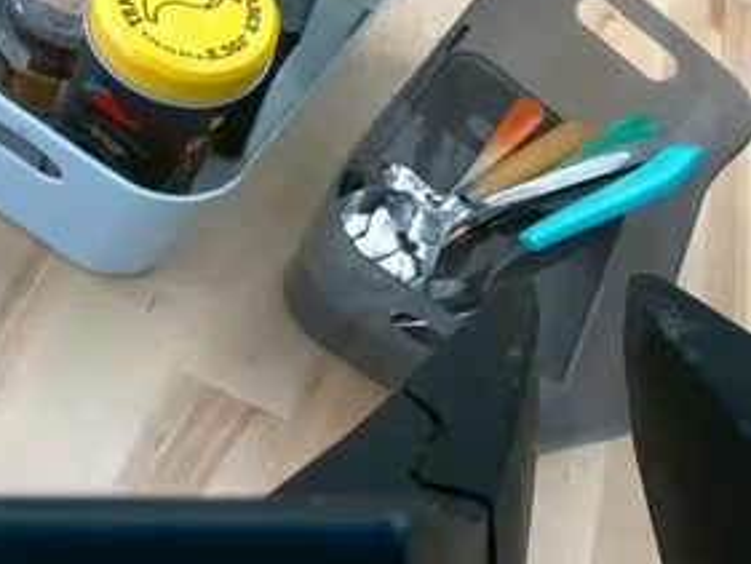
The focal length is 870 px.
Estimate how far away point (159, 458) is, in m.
0.271
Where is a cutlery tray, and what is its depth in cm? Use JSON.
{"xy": [546, 22], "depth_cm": 40.0}
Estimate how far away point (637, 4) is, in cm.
38.6
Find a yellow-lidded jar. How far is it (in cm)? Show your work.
Location: (185, 22)
Opposite edges: (89, 4), (234, 100)
Span in pixels = sqrt((234 - 89)^2 + (100 - 4)^2) = 174 px
Actual span: about 4.2 cm
Depth = focal length * actual span / span in pixels = 870 * 4.2 / 174 = 21.0 cm
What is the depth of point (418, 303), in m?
0.291
